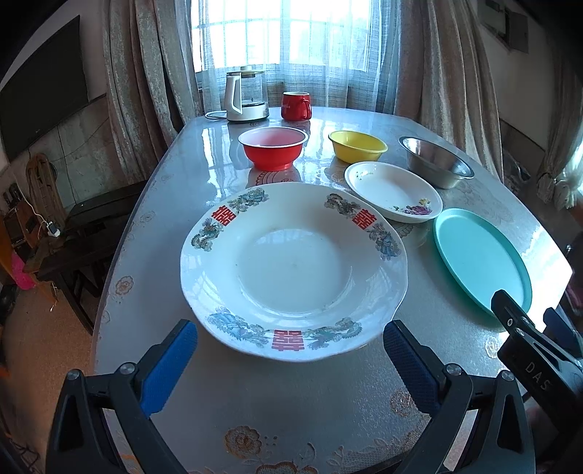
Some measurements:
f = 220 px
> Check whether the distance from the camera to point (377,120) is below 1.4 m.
Yes
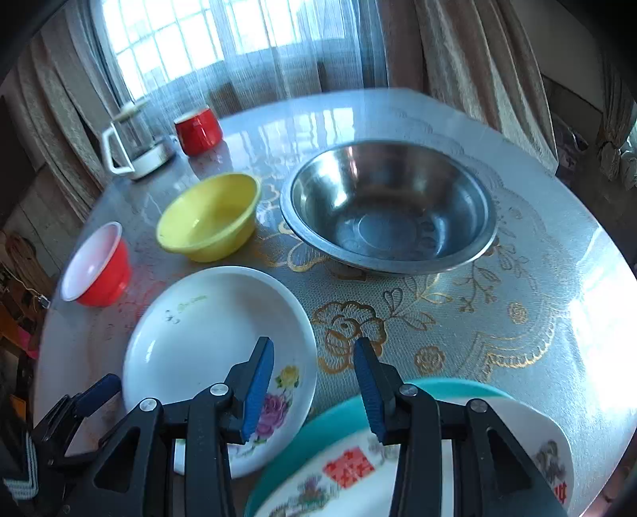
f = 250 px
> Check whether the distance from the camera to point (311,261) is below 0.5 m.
Yes
